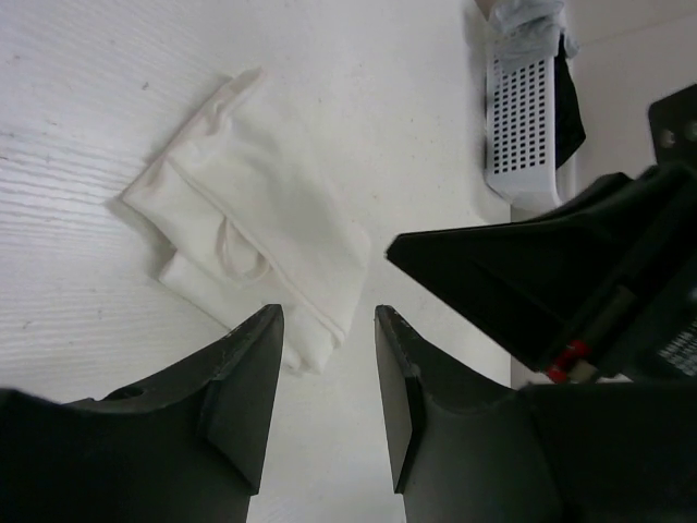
How far does point <308, 441> lie from the point of view of this shot? Use a full sentence.
The estimated depth of point <308, 441> from the camera is 0.317 metres.
Now find how far point <194, 434> is from point <359, 19>. Use a full sentence.
Between point <359, 19> and point <194, 434>, the distance is 0.406 metres.
Please identify which of point <194, 434> and point <628, 141> is nearest the camera. Use a full sentence.
Comparing point <194, 434> and point <628, 141>, the smaller distance from the camera belongs to point <194, 434>.
At what distance from the camera does point <51, 328> appear? Use a full sentence.
Seen from the camera, point <51, 328> lies at a depth of 0.181 metres.
closest to cam between point <649, 410> and point <359, 19>? Use a full sentence.
In the comparison between point <649, 410> and point <359, 19>, the closer to the camera is point <649, 410>.
